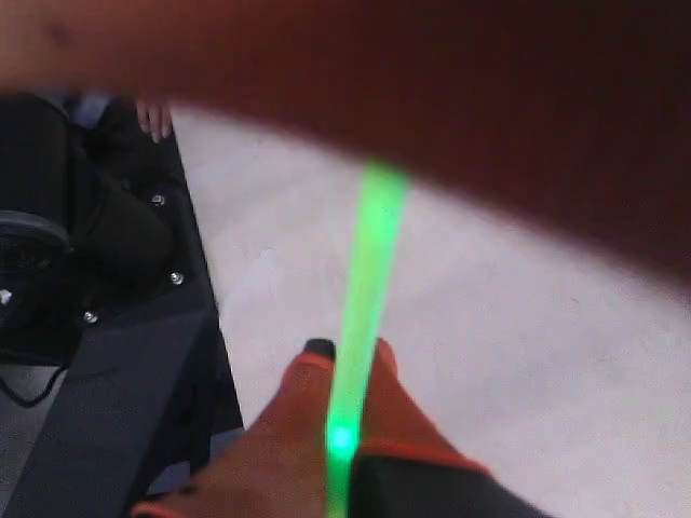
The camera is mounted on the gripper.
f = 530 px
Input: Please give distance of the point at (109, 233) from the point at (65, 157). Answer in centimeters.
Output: Approx. 5.3 cm.
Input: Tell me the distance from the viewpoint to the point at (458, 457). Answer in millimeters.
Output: Approx. 74 mm.
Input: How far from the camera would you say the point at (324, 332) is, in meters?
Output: Approx. 0.377 m.
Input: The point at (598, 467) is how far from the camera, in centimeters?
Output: Approx. 30.3 cm.
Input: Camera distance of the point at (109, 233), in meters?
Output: Approx. 0.342 m.
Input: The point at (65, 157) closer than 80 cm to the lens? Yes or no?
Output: Yes.
